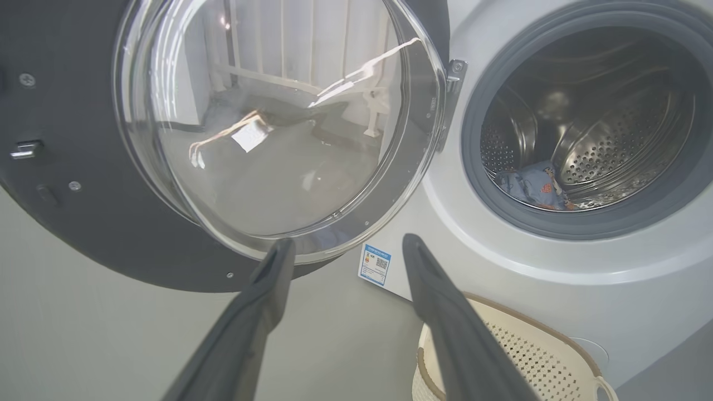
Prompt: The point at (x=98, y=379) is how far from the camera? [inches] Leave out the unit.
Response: 16.3

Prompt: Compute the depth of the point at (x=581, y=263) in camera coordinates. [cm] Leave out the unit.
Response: 42.9

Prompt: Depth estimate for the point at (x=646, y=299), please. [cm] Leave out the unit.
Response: 39.0

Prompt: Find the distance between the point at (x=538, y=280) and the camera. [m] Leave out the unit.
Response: 0.457

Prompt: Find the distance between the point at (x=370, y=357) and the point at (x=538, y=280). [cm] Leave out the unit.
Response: 33.7

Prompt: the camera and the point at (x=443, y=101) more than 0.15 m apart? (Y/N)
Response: Y

